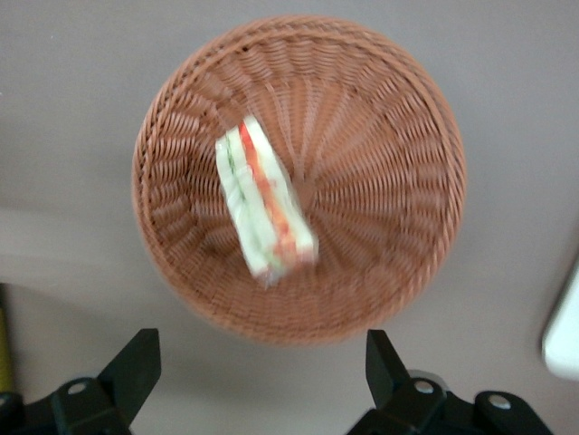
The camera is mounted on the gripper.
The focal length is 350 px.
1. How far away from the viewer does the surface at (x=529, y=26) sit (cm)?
31.5 centimeters
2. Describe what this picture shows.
Seen from above, a striped, plastic-wrapped item lies in a round brown wicker basket on a grey surface, with two black gripper fingers at the bottom of the view.
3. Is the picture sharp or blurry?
Somewhat blurry
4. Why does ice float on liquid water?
Ice is less dense than liquid water because water expands when it freezes.
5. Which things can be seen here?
A round woven basket, a wrapped item with green, white and orange stripes, black gripper fingers, and parts of a white object and a yellow object at the edges.
